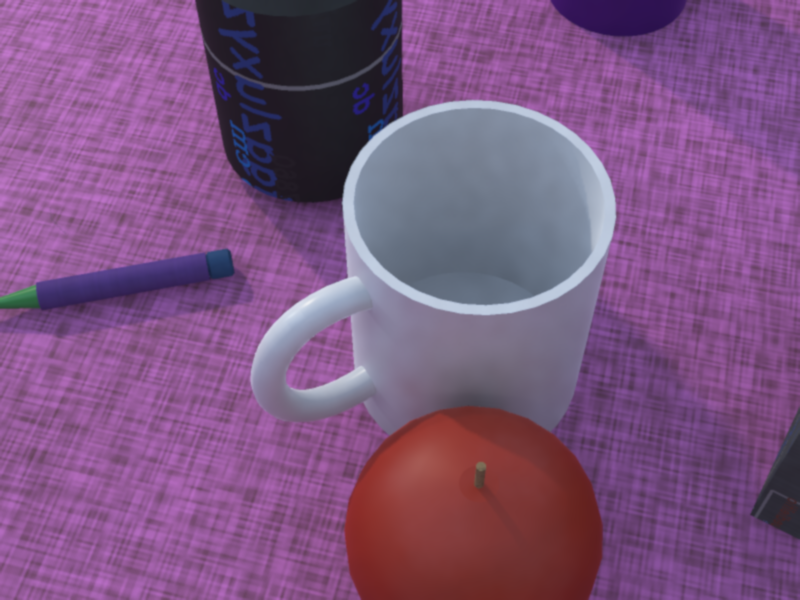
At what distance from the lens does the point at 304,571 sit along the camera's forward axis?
354mm

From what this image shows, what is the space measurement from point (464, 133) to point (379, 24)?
5.0 centimetres

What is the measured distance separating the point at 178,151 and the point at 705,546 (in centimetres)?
23.9

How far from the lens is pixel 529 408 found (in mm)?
352

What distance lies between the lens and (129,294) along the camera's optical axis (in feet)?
1.34

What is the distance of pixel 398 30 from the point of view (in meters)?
0.39

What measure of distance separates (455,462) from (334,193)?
0.15 meters

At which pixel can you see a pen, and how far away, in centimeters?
(122, 281), 40.3 centimeters

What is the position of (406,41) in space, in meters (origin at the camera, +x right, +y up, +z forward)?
(0.003, 0.106, 0.480)

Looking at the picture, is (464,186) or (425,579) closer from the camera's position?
(425,579)

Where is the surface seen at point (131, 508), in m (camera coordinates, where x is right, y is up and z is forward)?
(-0.084, -0.065, 0.366)

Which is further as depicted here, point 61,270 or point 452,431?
point 61,270

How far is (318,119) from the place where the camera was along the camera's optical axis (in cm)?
39.0

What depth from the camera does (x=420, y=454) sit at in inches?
12.10

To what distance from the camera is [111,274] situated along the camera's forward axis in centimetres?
40.3

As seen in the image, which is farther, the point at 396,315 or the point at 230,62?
the point at 230,62

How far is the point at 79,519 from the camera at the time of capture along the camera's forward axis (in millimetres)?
364

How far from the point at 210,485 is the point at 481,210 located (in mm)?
124
